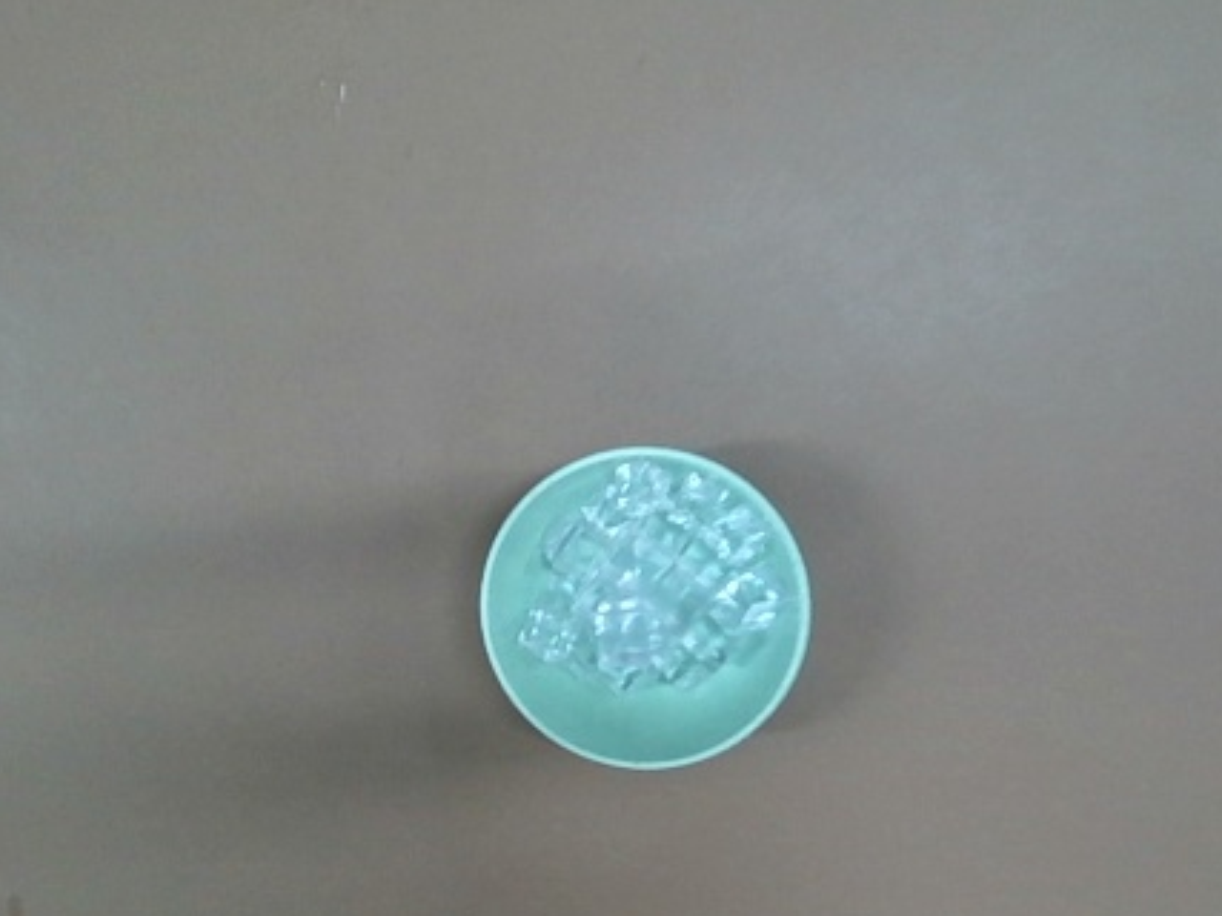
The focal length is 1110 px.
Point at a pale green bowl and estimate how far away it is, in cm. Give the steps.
Pixel: (651, 731)
Endpoints: (482, 608), (808, 608)
Size in the image = 808 - 482 = 326 px
Physical size: about 13.5 cm
Distance from the camera = focal length * physical size / size in the image = 1110 * 13.5 / 326 = 46.0 cm
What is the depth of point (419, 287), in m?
0.478
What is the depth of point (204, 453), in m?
0.492
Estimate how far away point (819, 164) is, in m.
0.467
